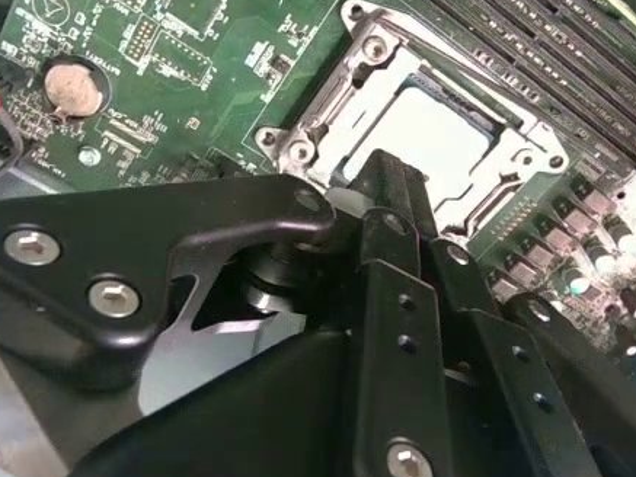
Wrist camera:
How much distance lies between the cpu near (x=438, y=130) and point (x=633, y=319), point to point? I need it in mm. Somewhere around 136mm.
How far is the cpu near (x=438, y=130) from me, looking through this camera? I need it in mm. It's about 205mm away.
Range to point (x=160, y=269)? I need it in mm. Looks like 79mm.
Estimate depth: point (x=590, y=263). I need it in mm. It's roughly 239mm from the lens.
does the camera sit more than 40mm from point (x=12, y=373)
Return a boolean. true
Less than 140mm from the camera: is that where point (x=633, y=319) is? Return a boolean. false
